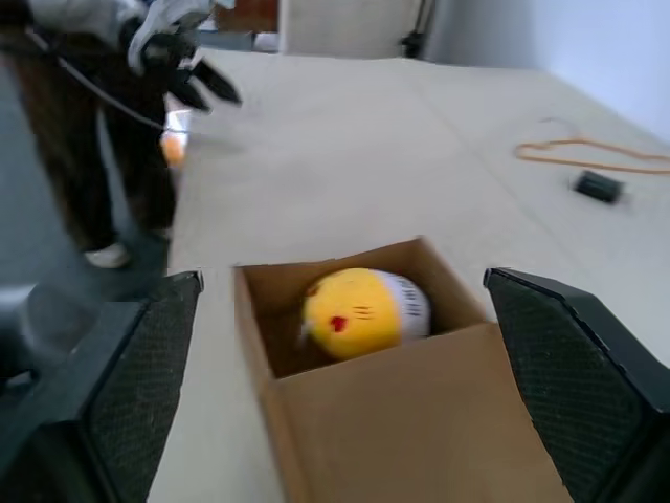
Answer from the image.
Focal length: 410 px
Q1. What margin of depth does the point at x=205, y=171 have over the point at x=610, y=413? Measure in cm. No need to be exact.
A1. 41 cm.

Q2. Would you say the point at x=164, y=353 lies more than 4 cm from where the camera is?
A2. Yes.

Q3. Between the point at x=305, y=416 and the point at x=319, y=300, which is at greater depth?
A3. The point at x=319, y=300.

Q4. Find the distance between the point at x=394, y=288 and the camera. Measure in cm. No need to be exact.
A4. 27 cm.

